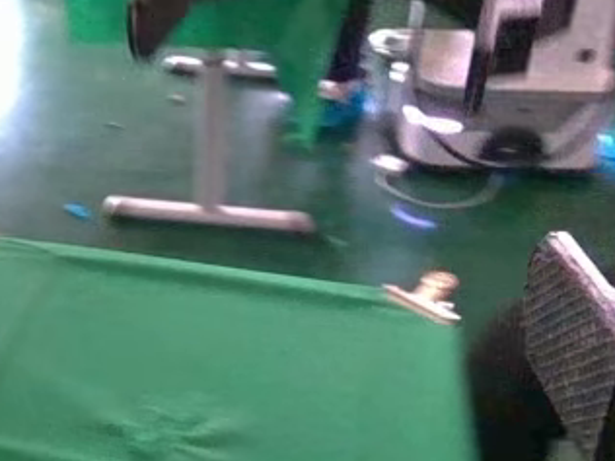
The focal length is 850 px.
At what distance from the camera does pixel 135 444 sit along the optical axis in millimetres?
701

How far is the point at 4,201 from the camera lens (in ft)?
7.314

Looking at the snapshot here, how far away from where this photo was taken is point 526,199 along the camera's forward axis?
251.7cm

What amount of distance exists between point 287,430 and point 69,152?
1.918m

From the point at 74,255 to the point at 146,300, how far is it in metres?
0.107

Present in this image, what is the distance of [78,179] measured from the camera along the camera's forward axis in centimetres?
236.0

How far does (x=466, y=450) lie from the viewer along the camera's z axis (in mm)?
745

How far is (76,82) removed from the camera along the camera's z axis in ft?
9.457

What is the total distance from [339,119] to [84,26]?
1.113 metres

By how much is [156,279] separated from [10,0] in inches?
116.61

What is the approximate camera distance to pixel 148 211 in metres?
2.225

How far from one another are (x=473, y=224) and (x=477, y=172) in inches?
11.79

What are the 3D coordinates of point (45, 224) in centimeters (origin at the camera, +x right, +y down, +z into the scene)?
(-69.0, -1.5, 216.2)

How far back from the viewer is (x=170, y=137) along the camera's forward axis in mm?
2620

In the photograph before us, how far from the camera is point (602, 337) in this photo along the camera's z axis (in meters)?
0.132

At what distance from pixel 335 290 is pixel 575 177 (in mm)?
1932

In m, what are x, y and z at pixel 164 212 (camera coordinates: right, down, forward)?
(-0.384, -0.047, 2.225)

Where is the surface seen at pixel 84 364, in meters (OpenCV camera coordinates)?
(-0.207, 0.124, 0.768)
